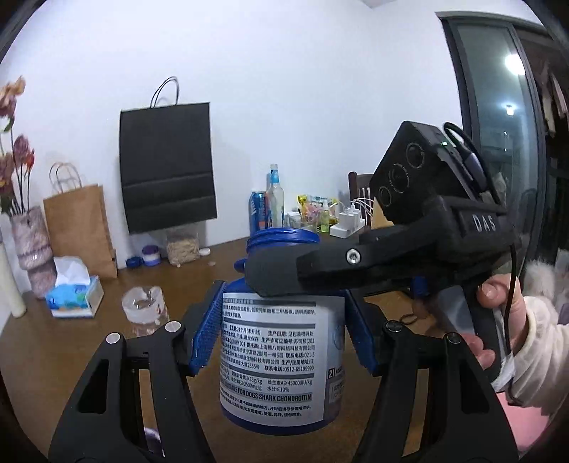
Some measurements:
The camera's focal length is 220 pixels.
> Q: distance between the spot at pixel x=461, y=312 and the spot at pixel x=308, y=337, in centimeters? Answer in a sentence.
The spot at pixel x=461, y=312 and the spot at pixel x=308, y=337 sit about 9.9 cm from each other.
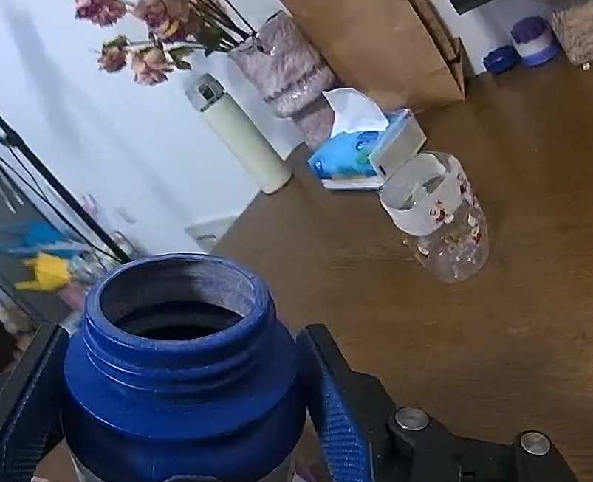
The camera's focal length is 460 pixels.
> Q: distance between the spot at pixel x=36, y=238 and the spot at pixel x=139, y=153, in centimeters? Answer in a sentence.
The spot at pixel x=36, y=238 and the spot at pixel x=139, y=153 sit about 147.4 cm from each other.
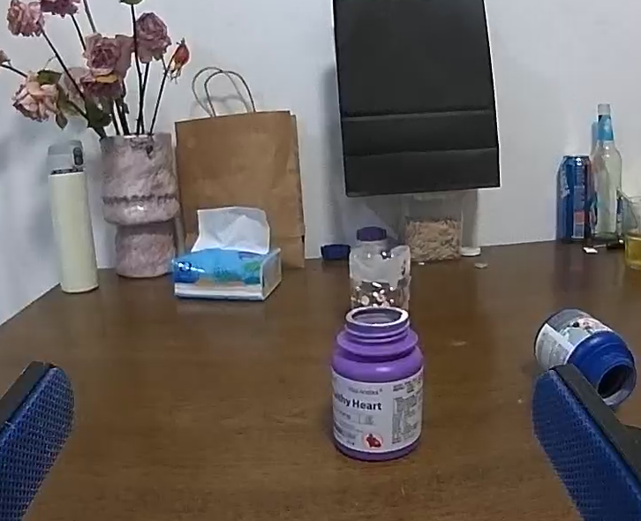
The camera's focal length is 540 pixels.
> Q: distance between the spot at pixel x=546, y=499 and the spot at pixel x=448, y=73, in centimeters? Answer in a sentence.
The spot at pixel x=546, y=499 and the spot at pixel x=448, y=73 sit about 67.8 cm from each other.
